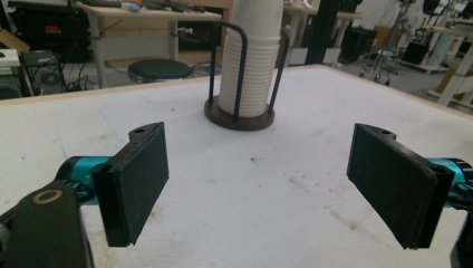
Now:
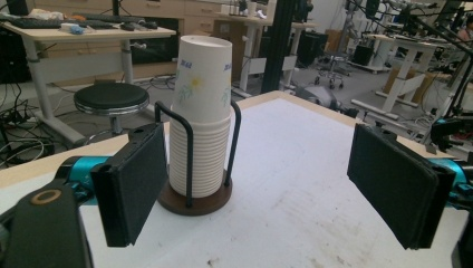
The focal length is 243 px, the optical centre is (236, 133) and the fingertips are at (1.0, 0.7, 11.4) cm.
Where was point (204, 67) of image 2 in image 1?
out of view
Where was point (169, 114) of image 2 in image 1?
[227, 25]
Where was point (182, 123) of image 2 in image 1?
[239, 32]
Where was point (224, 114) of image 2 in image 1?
[275, 32]
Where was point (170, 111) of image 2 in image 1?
[229, 23]
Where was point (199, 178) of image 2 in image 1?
[247, 95]
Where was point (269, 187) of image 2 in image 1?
[309, 122]
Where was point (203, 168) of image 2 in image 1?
[252, 85]
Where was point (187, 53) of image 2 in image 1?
out of view
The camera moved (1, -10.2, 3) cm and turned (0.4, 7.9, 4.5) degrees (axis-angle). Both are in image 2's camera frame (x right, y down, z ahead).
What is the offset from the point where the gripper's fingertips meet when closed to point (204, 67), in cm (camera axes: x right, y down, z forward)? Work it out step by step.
In image 1: out of view, so can't triangulate
Estimated depth ≈ 23.4 cm
Right of the camera = (x - centre x) × depth / focal length = (204 - 236) × 23.4 / 243 = -3.1 cm
Down from the camera = (y - centre y) × depth / focal length = (67 - 133) × 23.4 / 243 = -6.4 cm
Offset = (right, down, depth) - fingertips = (-3.1, -6.4, 23.4) - (1.0, 0.7, 11.4) = (-4.1, -7.1, 12.0) cm
If I closed now, would that point be between the fingertips? no
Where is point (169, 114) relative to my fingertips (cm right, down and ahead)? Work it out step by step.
In image 1: (227, 25)
Lens distortion: small
Corrected for the turn = (227, 25) rotated by (-0.4, -7.9, -4.5) degrees = (185, 28)
Disparity in y = 28 - 114 = -86 px
Pixels from centre = 28 - 133 = -105 px
Depth = (focal length × move down - pixels from centre × move ahead) / disparity = (243 × (-10.2) - (-105) × 3) / (-86) = (-2478.6 - (-315)) / (-86) = -2163.6 / (-86) = 25.2 cm
Right of the camera = (x - centre x) × depth / focal length = (169 - 236) × 25.2 / 243 = -6.9 cm
Down from the camera = (y - centre y) × depth / focal length = (114 - 133) × 25.2 / 243 = -2.0 cm
Offset = (right, down, depth) - fingertips = (-6.9, -2.0, 25.2) - (1.0, 0.7, 11.4) = (-7.9, -2.7, 13.8) cm
If I closed now, would that point be between the fingertips? no
